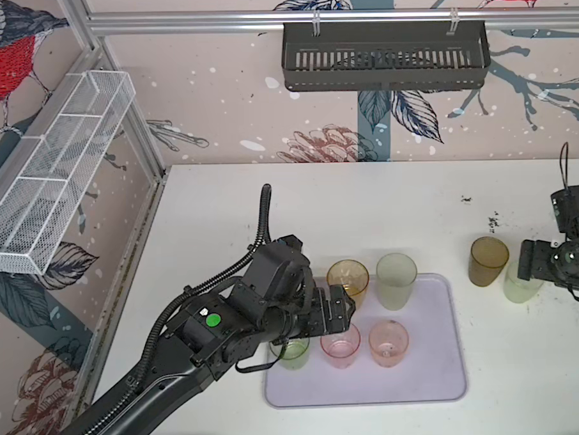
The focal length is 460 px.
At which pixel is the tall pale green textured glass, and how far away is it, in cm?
(394, 283), 93.5 cm
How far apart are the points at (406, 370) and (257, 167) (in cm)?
66.1
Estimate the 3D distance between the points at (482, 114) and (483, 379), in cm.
63.0
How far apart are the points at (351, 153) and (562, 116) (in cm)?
53.8
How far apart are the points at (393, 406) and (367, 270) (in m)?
0.252
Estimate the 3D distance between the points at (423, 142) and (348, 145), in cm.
19.7
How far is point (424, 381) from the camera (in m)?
0.867
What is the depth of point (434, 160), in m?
1.252
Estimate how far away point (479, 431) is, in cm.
82.1
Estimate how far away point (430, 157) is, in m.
1.255
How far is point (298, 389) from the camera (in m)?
0.859
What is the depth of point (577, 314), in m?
0.960
